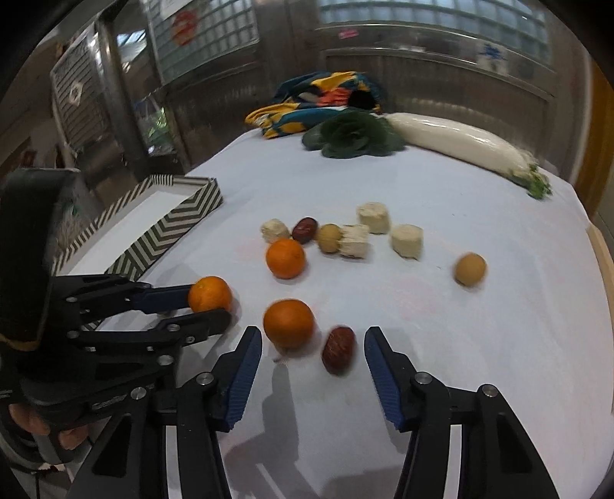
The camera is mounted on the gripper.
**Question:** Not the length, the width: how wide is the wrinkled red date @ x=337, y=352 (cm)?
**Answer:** I'd say 1.8 cm.

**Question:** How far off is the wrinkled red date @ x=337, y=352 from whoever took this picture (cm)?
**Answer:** About 13.1 cm from the camera.

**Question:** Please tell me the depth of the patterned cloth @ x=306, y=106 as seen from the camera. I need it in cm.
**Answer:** Estimated at 43.5 cm.

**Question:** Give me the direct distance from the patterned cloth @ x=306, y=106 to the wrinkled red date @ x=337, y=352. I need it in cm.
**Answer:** About 51.7 cm apart.

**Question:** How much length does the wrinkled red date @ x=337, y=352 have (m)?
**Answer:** That's around 0.030 m.

